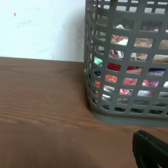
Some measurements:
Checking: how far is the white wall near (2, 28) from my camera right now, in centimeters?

The depth is 52.6 centimeters.

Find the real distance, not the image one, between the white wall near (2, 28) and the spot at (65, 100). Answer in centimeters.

Looks like 37.8 centimeters.

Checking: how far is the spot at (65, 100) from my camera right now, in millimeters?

Depth: 398 millimeters.

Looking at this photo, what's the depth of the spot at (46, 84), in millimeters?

Depth: 452 millimeters.

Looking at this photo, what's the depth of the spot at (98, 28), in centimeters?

I'd say 24.2 centimeters.

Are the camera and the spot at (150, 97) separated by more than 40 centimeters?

no

